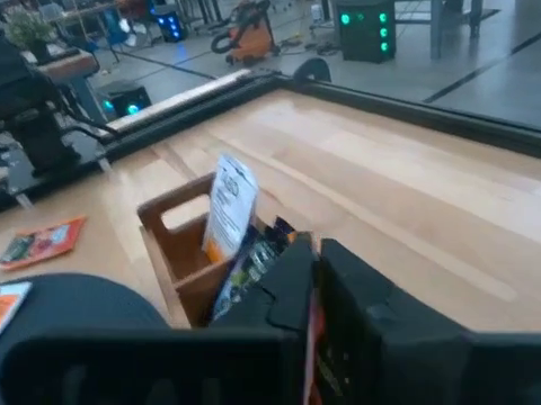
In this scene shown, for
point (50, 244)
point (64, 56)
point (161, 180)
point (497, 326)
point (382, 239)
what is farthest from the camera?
point (64, 56)

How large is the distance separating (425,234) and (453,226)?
0.022 m

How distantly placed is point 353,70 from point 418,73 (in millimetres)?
591

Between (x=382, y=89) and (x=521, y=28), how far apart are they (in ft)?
4.527

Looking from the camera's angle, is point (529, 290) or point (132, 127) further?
point (132, 127)

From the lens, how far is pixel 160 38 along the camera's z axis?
4457mm

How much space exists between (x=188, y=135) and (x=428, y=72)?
261.1 centimetres

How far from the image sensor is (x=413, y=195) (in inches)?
12.34

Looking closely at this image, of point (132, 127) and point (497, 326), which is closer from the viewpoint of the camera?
point (497, 326)

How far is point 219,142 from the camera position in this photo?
1.644ft

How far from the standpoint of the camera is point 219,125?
0.552 m

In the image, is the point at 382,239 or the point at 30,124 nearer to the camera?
the point at 382,239

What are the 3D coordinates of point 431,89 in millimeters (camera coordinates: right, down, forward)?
(1074, -756, 2393)

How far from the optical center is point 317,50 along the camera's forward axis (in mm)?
3689

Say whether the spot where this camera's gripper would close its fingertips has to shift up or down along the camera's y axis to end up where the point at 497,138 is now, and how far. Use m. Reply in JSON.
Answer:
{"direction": "up", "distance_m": 0.078}

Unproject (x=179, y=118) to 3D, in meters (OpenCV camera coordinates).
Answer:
(-0.139, -0.129, 0.564)

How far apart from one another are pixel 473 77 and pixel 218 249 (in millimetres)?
2722

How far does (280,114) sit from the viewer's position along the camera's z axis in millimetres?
530

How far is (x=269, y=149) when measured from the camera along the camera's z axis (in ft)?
1.476

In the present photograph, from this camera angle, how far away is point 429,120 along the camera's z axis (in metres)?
0.393

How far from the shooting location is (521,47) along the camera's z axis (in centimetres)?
266.4

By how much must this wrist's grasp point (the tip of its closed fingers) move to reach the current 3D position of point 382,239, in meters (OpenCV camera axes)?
(0.073, 0.010, 0.169)

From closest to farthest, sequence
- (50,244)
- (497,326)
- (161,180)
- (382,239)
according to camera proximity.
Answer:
1. (497,326)
2. (382,239)
3. (50,244)
4. (161,180)

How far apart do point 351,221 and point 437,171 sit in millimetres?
101

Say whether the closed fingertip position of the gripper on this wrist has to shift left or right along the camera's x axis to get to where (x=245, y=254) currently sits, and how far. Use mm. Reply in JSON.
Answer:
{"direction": "left", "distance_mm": 28}

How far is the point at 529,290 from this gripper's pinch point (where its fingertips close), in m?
0.179

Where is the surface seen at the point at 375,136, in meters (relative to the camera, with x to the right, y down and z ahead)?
(0.120, -0.075, 0.412)
